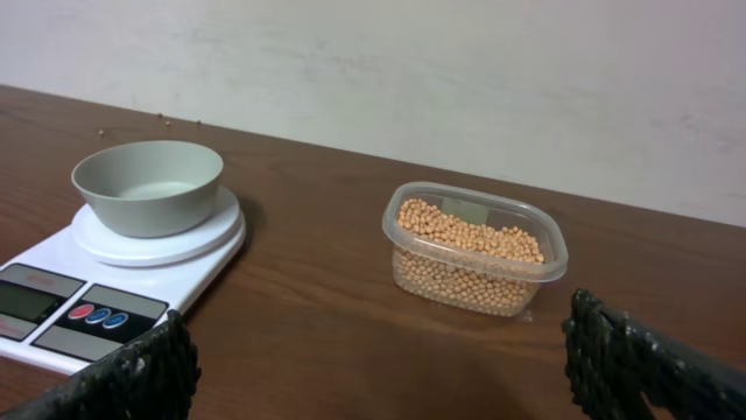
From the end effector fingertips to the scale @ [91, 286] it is 29.5 centimeters.
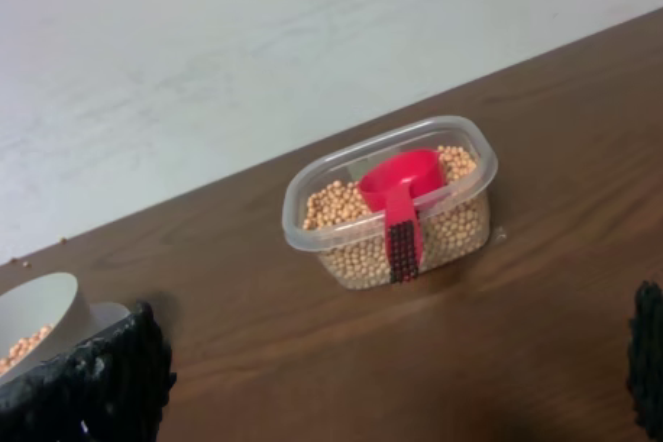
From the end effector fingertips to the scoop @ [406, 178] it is 24.5 centimeters.
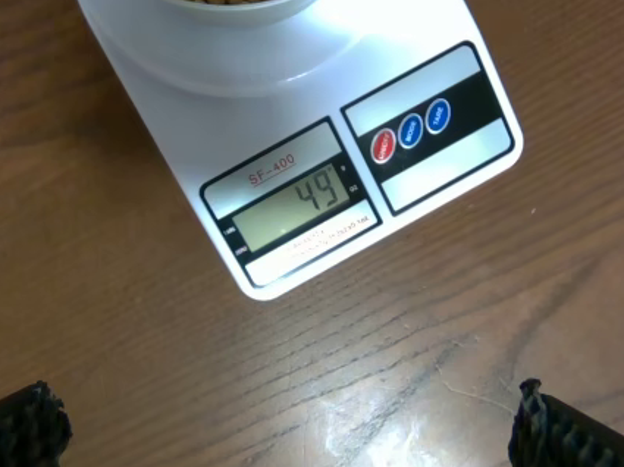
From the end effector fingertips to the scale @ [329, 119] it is 15.2 centimeters.
